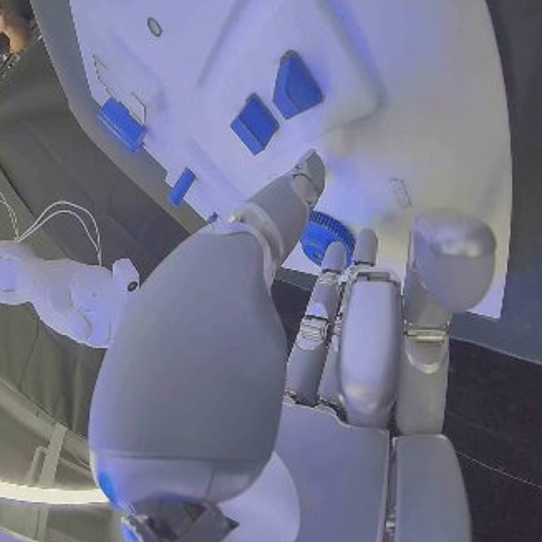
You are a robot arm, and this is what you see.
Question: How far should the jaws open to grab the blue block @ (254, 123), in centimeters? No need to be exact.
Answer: Approx. 2 cm.

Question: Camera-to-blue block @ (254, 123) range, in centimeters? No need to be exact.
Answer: Approx. 11 cm.

